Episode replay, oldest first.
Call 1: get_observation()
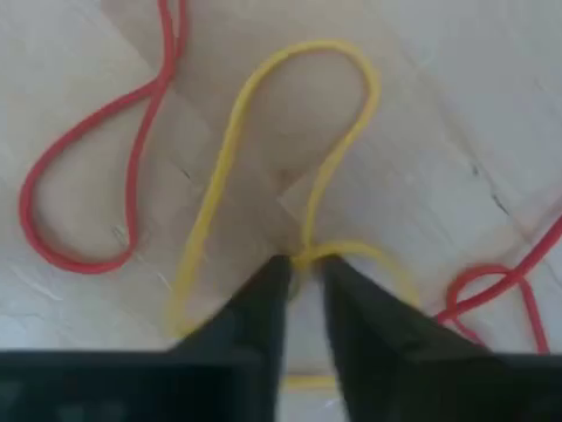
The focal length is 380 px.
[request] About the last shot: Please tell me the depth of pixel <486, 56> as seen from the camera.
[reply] 88 mm
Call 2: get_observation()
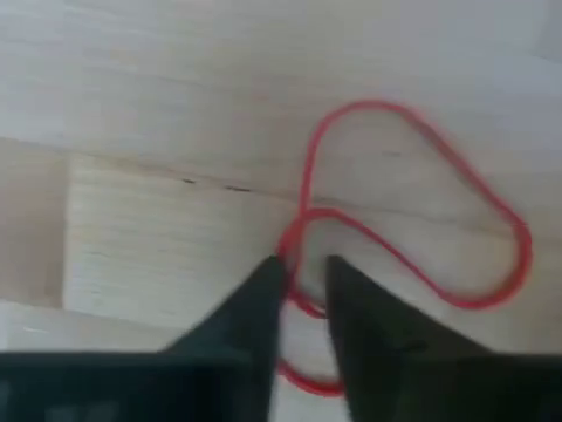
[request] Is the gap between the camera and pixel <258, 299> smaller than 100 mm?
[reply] yes
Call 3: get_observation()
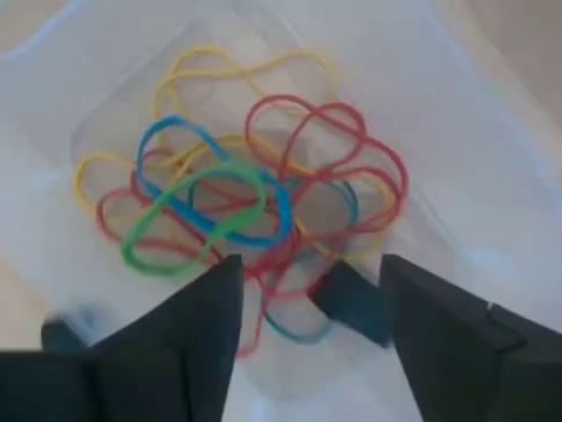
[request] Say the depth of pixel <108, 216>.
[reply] 173 mm
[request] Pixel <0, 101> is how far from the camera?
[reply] 167 mm
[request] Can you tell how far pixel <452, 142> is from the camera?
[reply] 172 mm
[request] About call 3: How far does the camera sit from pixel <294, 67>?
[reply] 165 mm
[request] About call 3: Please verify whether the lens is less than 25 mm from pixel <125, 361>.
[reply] no
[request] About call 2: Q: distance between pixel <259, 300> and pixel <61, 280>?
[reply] 61 mm
